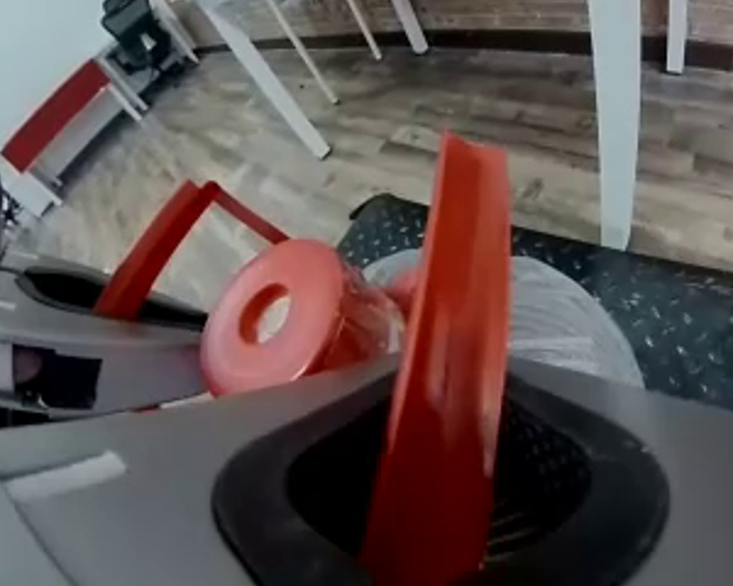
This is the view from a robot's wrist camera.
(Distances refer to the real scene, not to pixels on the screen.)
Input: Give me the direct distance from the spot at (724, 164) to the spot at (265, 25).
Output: ~9.0 ft
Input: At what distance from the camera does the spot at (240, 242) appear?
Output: ~4.4 ft
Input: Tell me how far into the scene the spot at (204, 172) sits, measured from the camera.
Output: ~5.9 ft
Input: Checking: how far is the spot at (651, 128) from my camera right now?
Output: ~2.4 ft
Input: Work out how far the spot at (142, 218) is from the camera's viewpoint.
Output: ~6.2 ft
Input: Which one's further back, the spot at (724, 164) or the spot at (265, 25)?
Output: the spot at (265, 25)
